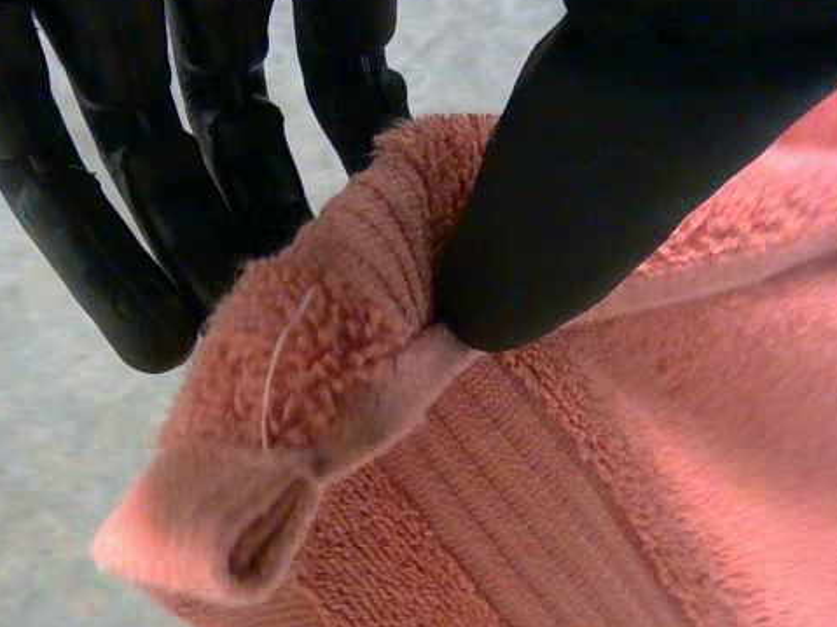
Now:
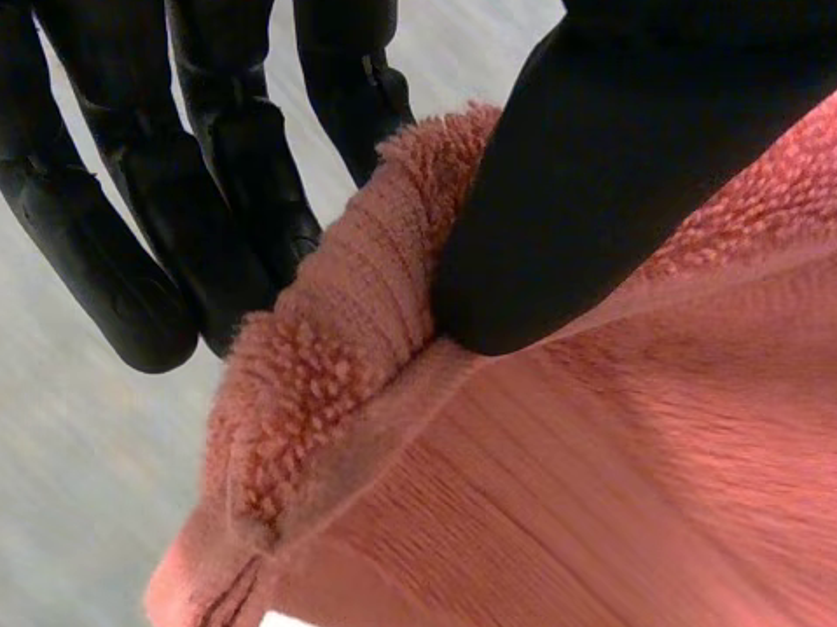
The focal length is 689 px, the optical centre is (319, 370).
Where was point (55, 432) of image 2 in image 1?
[11, 582]
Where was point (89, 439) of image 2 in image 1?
[41, 585]
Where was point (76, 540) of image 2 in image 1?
out of view
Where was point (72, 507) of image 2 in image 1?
out of view
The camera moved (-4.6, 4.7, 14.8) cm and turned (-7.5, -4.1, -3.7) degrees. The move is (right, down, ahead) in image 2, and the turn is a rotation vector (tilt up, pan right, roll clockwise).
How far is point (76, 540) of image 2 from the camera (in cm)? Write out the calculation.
Match in image 1: out of view, so can't triangulate
Depth by eye ≈ 55.9 cm
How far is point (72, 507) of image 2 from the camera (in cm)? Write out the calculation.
Match in image 1: out of view, so can't triangulate
Depth by eye ≈ 55.4 cm
